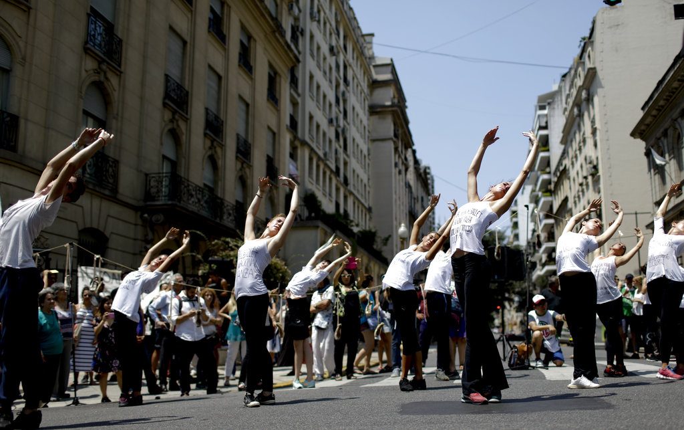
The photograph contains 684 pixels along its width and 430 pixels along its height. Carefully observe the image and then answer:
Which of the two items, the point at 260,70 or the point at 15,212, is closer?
the point at 15,212

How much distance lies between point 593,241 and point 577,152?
5095 cm

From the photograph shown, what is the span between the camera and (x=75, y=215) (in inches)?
675

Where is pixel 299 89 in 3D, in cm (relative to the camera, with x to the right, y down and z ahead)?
(-254, -751, 3997)

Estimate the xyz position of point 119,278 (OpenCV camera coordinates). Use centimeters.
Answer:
(-537, 153, 1611)

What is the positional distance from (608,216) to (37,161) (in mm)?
37150

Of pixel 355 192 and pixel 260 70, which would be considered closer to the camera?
pixel 260 70

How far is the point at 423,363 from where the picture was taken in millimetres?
11461

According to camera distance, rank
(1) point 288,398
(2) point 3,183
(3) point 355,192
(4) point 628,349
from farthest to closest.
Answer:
1. (3) point 355,192
2. (4) point 628,349
3. (2) point 3,183
4. (1) point 288,398

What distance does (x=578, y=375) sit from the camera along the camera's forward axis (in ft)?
22.5

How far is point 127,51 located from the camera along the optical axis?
789 inches

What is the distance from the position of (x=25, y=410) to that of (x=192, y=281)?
7.10 meters

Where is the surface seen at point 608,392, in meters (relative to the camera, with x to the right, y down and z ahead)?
(2.56, 1.70, 6.43)

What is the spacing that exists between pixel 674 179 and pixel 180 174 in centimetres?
2275

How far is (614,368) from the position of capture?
859 cm

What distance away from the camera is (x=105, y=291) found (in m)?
14.0

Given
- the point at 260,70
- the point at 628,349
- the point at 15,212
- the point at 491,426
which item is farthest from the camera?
the point at 260,70

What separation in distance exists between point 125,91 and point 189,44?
17.4ft

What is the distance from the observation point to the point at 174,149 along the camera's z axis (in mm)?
23266

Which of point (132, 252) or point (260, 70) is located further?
point (260, 70)

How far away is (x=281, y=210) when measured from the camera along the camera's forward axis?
1341 inches

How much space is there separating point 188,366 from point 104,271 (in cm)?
577

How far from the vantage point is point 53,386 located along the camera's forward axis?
941cm
